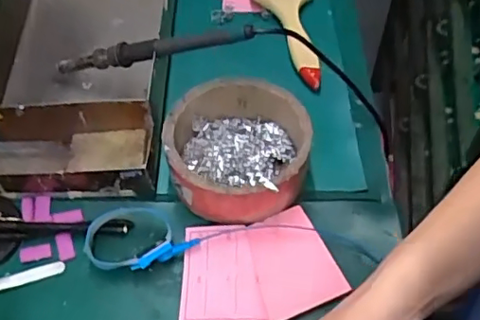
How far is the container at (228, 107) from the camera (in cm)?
49.2
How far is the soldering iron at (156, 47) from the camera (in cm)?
50.8
